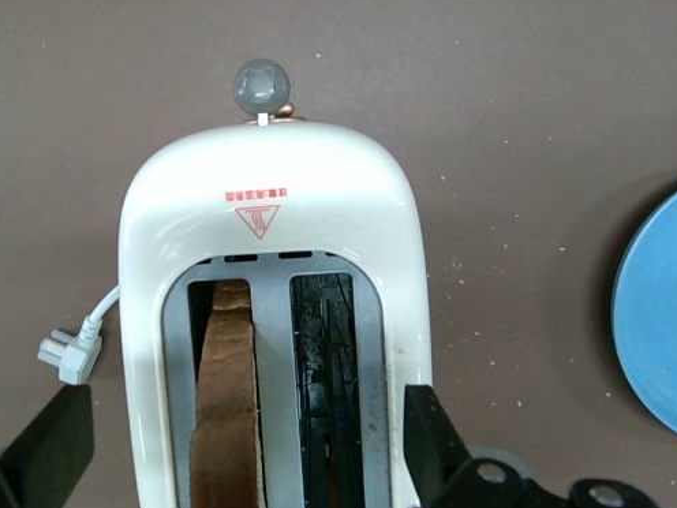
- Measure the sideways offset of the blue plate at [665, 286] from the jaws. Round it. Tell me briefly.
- Roughly 27 cm right for the blue plate.
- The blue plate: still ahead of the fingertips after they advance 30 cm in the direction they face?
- No.
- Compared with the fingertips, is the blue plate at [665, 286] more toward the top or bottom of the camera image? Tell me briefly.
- The blue plate at [665, 286] is nearer the top of the camera image than the fingertips.
